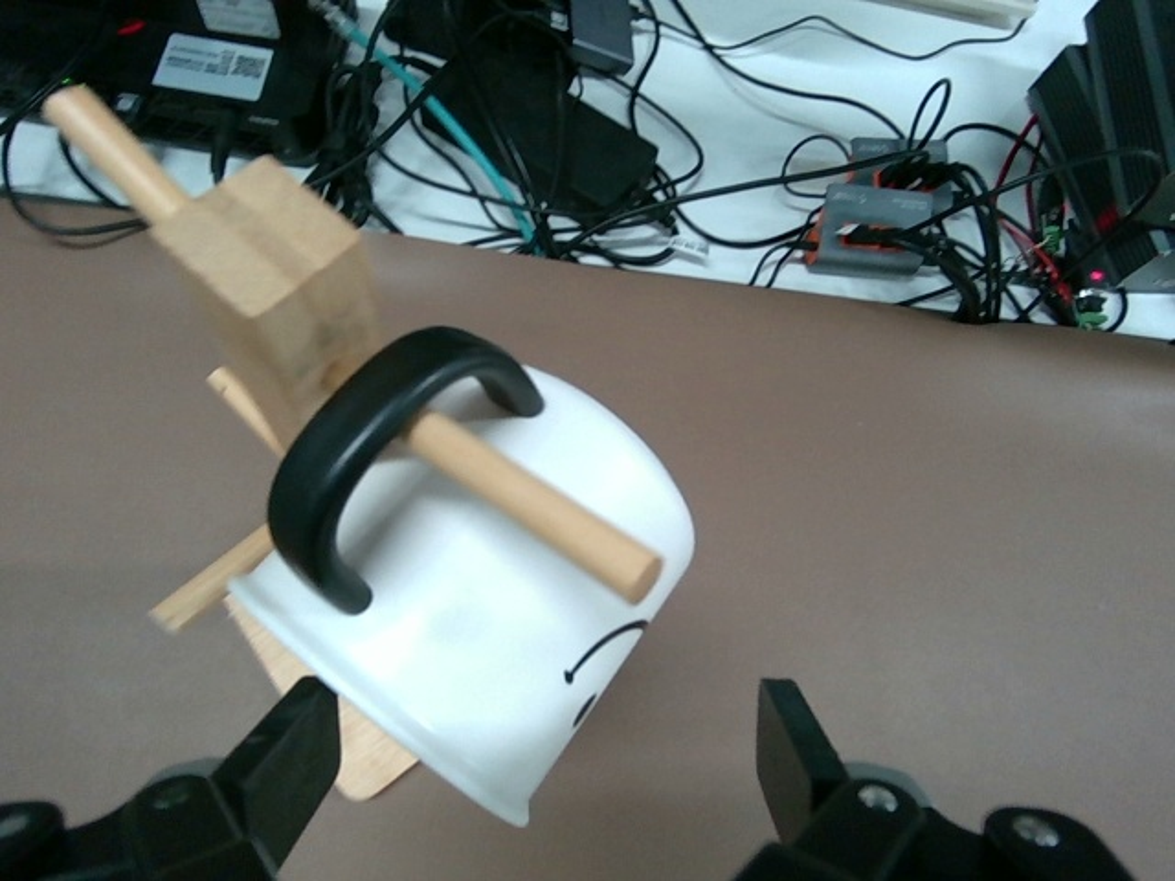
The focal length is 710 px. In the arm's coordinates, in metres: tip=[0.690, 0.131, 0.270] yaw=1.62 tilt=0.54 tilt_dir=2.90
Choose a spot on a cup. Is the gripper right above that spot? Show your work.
Cup: pixel (494, 623)
Spot straight below the gripper: (548, 717)
Offset right in the image ≈ -0.013 m
Offset up in the image ≈ 0.019 m
Image right, in the arm's axes = (cos(yaw), sin(yaw)) = (cos(1.62), sin(1.62)) = (-0.049, 0.999)
Image up, in the arm's axes = (-sin(yaw), cos(yaw)) = (-0.999, -0.049)
Move = offset right × image right + offset up × image up = -0.013 × (-0.049, 0.999) + 0.019 × (-0.999, -0.049) = (-0.018, -0.014) m
Target = tip + move = (0.690, 0.131) + (-0.018, -0.014) = (0.672, 0.117) m
Length of the move = √((-0.018)² + (-0.014)²) = 0.023 m
Lined up (within 0.02 m)? 0.023 ≥ 0.02, so no
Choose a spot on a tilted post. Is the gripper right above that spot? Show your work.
Tilted post: pixel (276, 276)
Spot straight below the gripper: (548, 717)
Offset right in the image ≈ -0.054 m
Offset up in the image ≈ 0.066 m
Image right, in the arm's axes = (cos(yaw), sin(yaw)) = (cos(1.62), sin(1.62)) = (-0.049, 0.999)
Image up, in the arm's axes = (-sin(yaw), cos(yaw)) = (-0.999, -0.049)
Move = offset right × image right + offset up × image up = -0.054 × (-0.049, 0.999) + 0.066 × (-0.999, -0.049) = (-0.063, -0.057) m
Target = tip + move = (0.690, 0.131) + (-0.063, -0.057) = (0.627, 0.074) m
Length of the move = √((-0.063)² + (-0.057)²) = 0.085 m
Lined up (within 0.02 m)? 0.085 ≥ 0.02, so no
